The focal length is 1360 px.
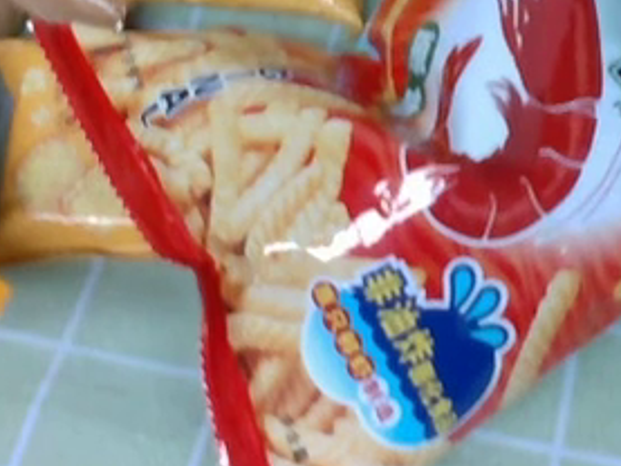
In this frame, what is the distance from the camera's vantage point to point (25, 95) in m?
0.431

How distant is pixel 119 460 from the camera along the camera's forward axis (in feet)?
1.310

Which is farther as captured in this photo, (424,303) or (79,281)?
(79,281)

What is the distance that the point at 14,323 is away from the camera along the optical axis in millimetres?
420

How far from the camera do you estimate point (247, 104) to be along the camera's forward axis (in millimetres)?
357

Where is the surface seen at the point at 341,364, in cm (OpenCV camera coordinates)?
(0.8, 3.3, 34.7)

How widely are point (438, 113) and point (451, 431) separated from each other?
0.085m

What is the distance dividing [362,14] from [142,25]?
7.6cm

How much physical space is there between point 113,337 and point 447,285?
0.118 m

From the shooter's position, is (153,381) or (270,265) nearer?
(270,265)

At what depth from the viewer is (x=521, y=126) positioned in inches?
13.83

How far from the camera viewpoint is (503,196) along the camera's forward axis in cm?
34.7

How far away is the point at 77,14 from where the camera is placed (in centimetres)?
46.4

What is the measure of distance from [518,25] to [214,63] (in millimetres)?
84

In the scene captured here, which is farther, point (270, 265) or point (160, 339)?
point (160, 339)

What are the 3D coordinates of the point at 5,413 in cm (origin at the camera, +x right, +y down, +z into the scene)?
(-8.8, 5.2, 40.8)

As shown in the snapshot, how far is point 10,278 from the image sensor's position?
1.402 ft
